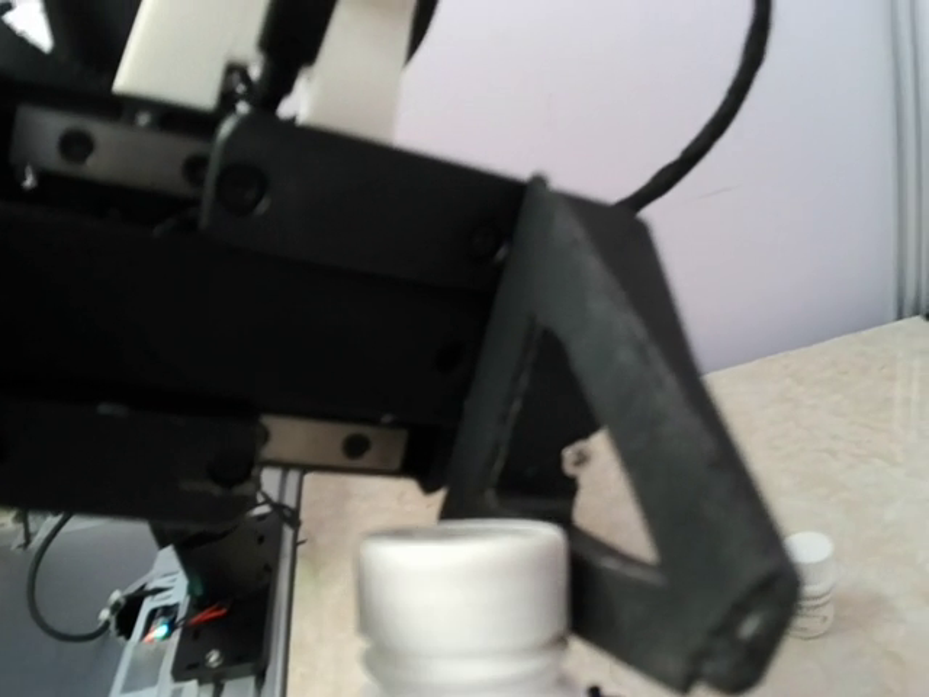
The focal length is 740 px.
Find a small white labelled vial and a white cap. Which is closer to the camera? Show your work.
Small white labelled vial: pixel (810, 551), depth: about 39.3 cm
White cap: pixel (456, 587), depth: about 7.5 cm
Comparison: 7.5 < 39.3
Closer: white cap
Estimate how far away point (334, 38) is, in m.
0.121
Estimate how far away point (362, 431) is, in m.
0.135
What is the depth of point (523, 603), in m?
0.077
